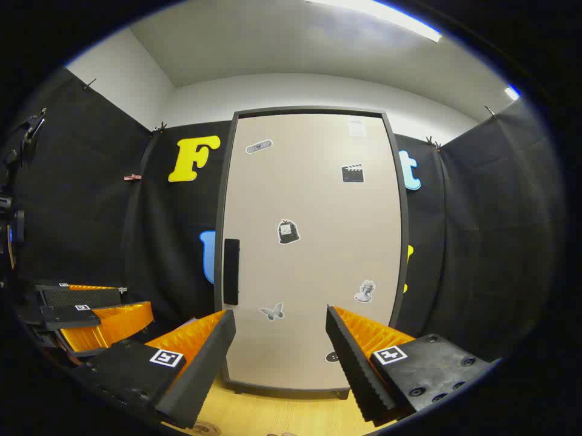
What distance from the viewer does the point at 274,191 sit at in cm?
37.3

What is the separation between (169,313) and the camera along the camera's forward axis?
737 millimetres

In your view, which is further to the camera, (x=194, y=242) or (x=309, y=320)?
(x=194, y=242)

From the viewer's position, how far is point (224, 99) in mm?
1289

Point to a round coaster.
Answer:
(205, 429)

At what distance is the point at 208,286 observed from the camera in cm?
76.3

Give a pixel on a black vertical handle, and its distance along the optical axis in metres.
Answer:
(231,271), 0.350 metres

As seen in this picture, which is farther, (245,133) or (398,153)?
(245,133)

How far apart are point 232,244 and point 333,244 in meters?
0.191

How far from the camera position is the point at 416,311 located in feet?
2.623

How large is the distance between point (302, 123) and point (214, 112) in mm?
1134

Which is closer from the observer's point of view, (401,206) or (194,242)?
(401,206)

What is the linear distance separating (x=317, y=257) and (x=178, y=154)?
1021mm

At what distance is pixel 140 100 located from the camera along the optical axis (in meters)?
0.882

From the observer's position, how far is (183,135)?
956 mm

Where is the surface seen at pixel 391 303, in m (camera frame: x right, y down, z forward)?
(0.200, 0.186, 0.307)

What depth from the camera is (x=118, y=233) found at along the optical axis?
71.1 cm

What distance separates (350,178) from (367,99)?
160.2 centimetres

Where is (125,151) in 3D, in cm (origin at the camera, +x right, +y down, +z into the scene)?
(-94.5, -45.6, 75.3)

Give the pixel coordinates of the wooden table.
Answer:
(275, 412)
